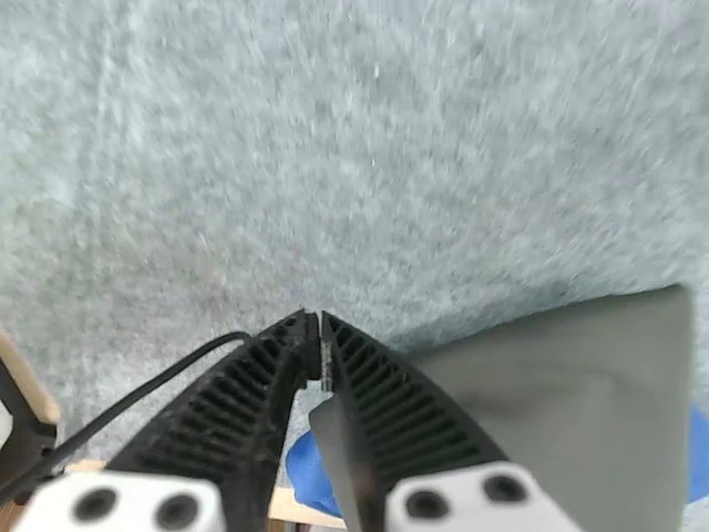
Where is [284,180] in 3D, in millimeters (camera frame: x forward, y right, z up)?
(189, -24, 30)

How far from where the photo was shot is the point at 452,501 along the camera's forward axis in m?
0.074

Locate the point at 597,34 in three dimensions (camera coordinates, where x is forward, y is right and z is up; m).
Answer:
(0.178, 0.088, 0.079)

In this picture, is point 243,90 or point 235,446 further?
point 243,90

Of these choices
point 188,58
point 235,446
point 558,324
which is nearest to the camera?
point 235,446

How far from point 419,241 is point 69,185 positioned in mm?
133

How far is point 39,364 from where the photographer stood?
0.211 metres

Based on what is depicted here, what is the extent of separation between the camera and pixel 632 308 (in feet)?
0.662

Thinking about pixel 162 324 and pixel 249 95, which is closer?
pixel 249 95

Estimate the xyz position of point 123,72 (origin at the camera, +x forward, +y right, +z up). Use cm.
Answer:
(16.9, -7.5, 6.2)

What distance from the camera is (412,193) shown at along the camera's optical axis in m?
0.197

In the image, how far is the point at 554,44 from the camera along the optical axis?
0.178 m

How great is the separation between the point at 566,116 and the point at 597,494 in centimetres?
15.4

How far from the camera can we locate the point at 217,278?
8.01 inches

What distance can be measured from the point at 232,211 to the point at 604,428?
0.169 meters

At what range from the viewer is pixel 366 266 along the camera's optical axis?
208mm

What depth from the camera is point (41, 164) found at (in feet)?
0.587

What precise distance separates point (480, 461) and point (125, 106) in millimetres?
159

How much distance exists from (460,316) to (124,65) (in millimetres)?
162

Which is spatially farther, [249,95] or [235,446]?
[249,95]

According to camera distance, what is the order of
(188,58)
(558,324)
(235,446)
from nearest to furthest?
(235,446) → (188,58) → (558,324)

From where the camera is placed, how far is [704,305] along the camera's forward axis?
0.232 metres

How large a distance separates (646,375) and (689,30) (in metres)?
0.130
